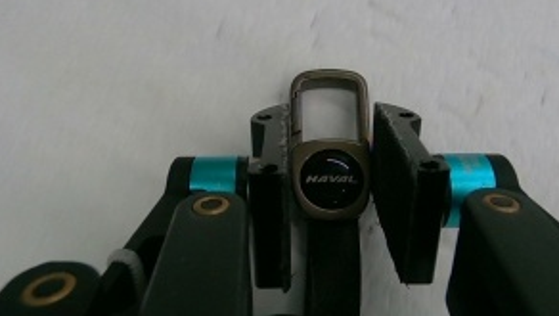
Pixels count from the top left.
**Give the depth of point (387, 12) relative to the camera. (in centimetres)**
12.7 centimeters.

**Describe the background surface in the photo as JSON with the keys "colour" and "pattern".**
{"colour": "light grey", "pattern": "plain"}

**Give me the depth of point (182, 246). (in centimetres)**
6.3 centimeters.

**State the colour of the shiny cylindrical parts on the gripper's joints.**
Bright blue (teal)

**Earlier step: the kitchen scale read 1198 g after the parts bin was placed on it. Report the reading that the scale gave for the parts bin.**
The scale read 1198 g.

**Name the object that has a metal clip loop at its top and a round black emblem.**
A keychain

**Which is closer to the camera if you compare the bronze key fob at (328, 179) and point (10, 8)?**
The bronze key fob at (328, 179).

